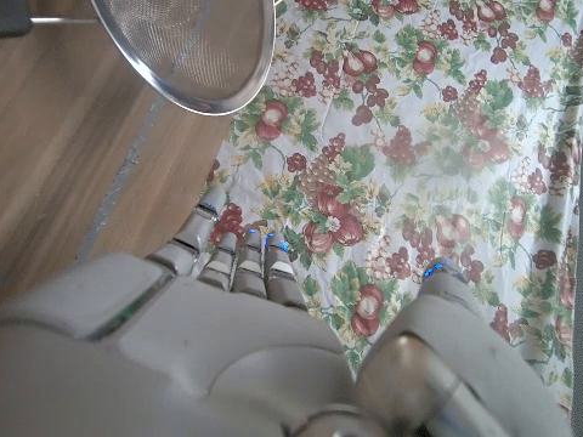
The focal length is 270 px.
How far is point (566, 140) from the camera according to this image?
69.0cm

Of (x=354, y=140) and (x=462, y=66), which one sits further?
(x=462, y=66)

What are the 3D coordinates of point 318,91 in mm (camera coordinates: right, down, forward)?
(62, -265, 625)

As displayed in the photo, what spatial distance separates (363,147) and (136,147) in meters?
0.467

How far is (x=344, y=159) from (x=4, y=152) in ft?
1.732

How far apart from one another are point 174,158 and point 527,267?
75.6 cm

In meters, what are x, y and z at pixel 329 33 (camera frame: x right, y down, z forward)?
(0.092, -0.411, 0.668)

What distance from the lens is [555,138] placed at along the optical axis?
69.2 cm

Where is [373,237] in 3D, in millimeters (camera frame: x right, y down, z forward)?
(172, 37, 567)

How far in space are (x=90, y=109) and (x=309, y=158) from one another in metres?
0.428

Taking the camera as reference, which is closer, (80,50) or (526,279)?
(80,50)

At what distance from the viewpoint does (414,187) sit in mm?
604

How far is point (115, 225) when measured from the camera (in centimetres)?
28.0

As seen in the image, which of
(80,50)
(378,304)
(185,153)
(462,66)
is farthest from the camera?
(462,66)

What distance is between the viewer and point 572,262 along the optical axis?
0.622m

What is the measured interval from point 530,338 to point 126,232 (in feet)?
2.550

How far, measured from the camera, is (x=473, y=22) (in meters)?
0.729

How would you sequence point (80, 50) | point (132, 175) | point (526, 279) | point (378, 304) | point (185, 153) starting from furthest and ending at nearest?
point (526, 279) > point (378, 304) > point (185, 153) > point (132, 175) > point (80, 50)

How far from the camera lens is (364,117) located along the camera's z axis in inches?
24.62

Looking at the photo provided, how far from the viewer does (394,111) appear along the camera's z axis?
63.9 centimetres

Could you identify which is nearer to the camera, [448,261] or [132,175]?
[132,175]

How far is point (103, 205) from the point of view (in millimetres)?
250

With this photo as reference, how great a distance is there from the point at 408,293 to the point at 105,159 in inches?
21.50
